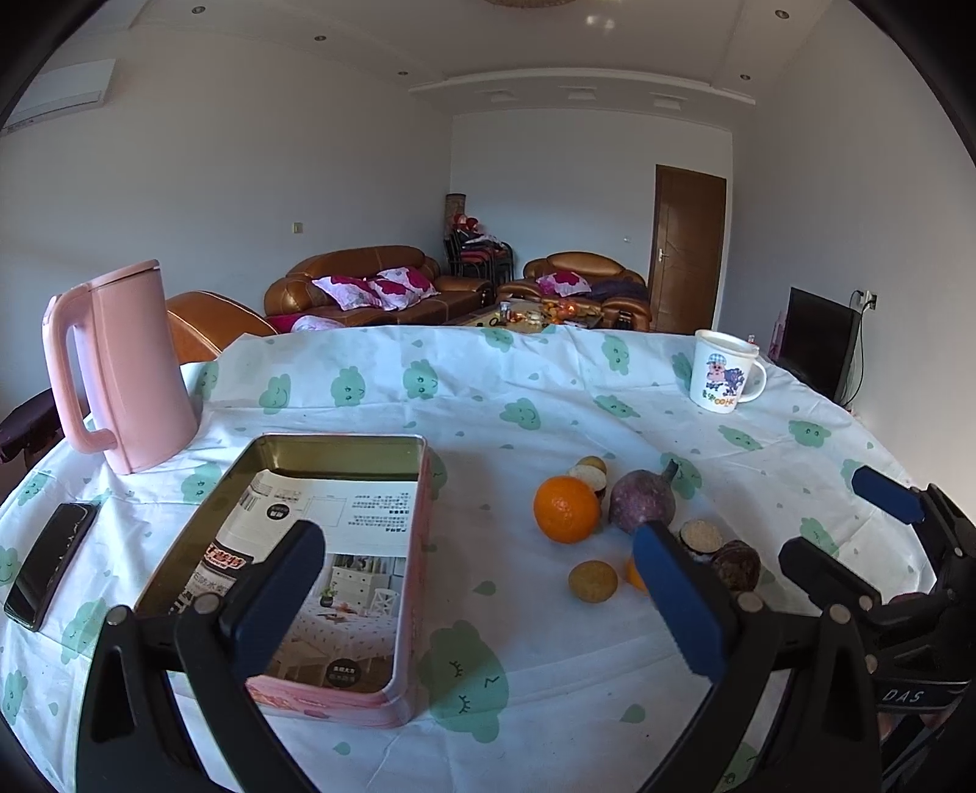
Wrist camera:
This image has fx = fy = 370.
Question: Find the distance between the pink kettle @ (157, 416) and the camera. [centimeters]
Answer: The pink kettle @ (157, 416) sits about 29.3 centimeters away.

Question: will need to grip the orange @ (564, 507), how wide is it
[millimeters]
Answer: Looks like 42 millimeters.

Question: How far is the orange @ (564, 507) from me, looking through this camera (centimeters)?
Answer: Around 22.8 centimeters.

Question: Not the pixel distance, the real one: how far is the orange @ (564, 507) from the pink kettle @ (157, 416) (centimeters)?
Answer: I'd say 40.9 centimeters.

